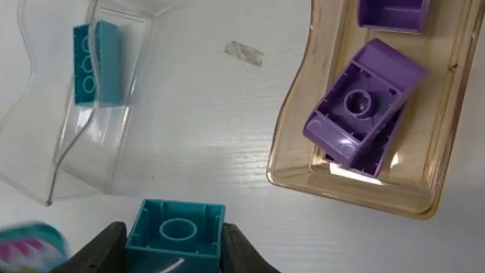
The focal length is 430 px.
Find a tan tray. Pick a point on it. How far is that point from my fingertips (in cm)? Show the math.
Where the fingertips would meet: pixel (173, 234), depth ≈ 14.9 cm
Tan tray: pixel (406, 189), depth ≈ 24.9 cm
Forward = object depth − fingertip depth = 24.9 − 14.9 = 10.0 cm
Right of the fingertips ≈ 13.1 cm
Down from the fingertips ≈ -1.2 cm
Distance = √(forward² + right² + down²) = √(10.0² + 13.1² + (-1.2)²) = 16.5 cm
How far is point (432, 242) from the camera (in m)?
0.244
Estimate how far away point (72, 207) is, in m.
0.393
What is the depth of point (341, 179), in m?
0.268
